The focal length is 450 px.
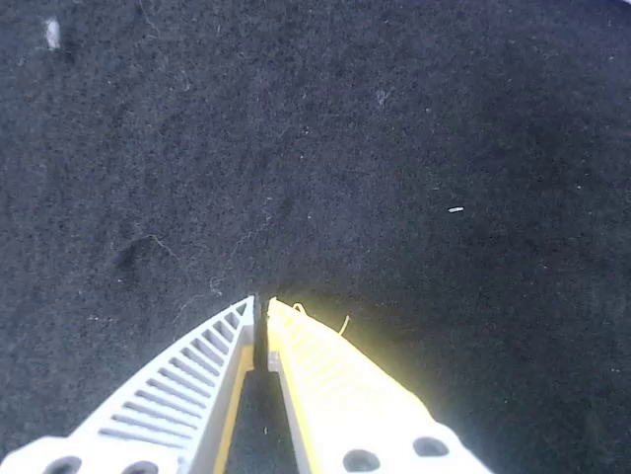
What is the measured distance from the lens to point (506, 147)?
166mm

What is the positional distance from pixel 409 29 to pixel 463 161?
0.06m

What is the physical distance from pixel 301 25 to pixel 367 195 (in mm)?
70

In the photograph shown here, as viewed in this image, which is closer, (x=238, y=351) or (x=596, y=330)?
(x=238, y=351)

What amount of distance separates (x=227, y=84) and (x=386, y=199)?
0.243 ft

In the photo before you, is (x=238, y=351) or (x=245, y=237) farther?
(x=245, y=237)

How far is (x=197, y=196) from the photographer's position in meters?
0.17

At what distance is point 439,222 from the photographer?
0.16m

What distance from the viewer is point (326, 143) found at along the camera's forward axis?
0.17 meters

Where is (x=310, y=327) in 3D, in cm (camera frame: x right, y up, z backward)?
(0.1, -2.6, -11.9)

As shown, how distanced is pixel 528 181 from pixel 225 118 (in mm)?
115

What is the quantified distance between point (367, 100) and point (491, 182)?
0.06 m

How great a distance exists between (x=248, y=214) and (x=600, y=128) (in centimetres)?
13.5

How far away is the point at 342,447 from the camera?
7.6 centimetres

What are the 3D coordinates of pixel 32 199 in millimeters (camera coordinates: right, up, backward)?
(-101, 11, -166)

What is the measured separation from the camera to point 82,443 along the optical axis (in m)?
0.07

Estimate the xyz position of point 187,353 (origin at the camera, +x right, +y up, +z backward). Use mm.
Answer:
(-28, -30, -108)

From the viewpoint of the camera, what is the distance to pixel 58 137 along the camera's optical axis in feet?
0.55

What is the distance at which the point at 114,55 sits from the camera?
170mm

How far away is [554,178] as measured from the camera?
0.541 feet
